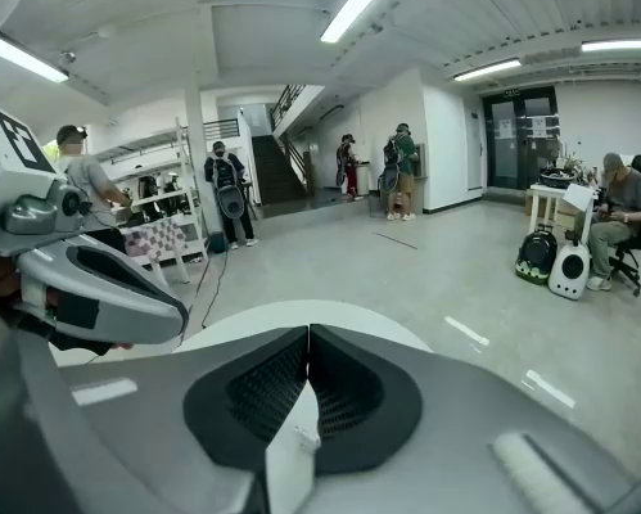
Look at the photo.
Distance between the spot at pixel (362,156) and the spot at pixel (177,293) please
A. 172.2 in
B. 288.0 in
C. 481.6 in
A

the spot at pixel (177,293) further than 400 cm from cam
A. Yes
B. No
B

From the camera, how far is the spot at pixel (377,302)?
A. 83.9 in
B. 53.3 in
B

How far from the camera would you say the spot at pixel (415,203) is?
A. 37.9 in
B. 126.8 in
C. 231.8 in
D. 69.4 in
B

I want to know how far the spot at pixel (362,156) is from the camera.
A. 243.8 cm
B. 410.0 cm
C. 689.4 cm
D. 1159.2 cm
B

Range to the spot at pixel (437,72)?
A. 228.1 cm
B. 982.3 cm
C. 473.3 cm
A

